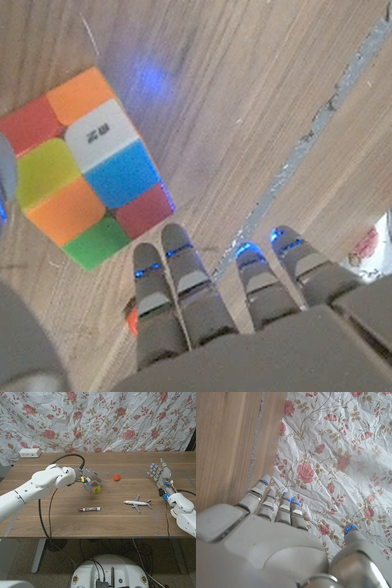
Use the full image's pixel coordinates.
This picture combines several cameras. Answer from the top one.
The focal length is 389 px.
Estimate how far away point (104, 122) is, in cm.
14.6
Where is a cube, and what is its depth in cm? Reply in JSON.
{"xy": [87, 167], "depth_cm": 13.9}
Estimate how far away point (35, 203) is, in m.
0.14
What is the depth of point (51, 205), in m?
0.14
